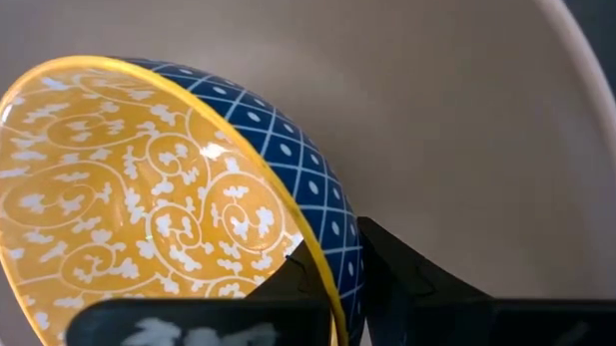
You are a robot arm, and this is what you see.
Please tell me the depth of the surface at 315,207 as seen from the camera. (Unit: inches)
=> 3 in.
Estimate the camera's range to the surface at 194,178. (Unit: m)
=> 0.13 m.
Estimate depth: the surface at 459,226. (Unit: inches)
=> 5 in.
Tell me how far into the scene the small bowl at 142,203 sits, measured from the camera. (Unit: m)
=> 0.13 m.
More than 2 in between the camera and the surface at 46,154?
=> Yes.
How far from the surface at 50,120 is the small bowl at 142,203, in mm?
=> 44 mm.
